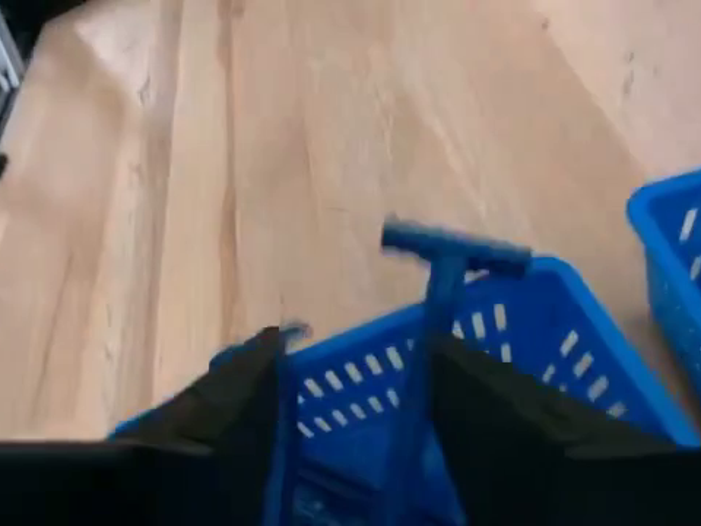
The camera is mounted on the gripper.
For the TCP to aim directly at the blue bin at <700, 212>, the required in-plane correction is 10.5 centimetres right and 2.2 centimetres up.
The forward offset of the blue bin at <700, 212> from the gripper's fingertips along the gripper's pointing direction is 3.8 centimetres.
